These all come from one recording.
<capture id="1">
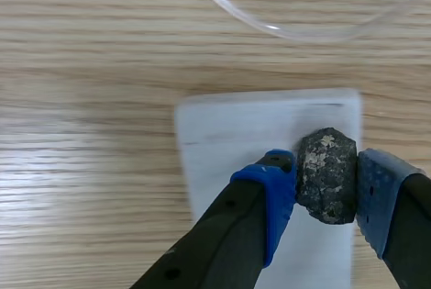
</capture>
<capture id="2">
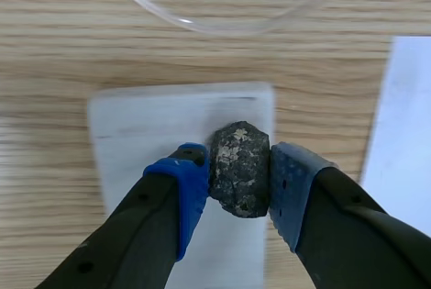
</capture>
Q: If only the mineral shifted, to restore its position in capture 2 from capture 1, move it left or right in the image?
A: left
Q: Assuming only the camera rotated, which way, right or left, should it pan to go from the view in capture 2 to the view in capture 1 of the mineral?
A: left
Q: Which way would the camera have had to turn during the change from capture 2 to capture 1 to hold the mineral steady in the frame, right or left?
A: right
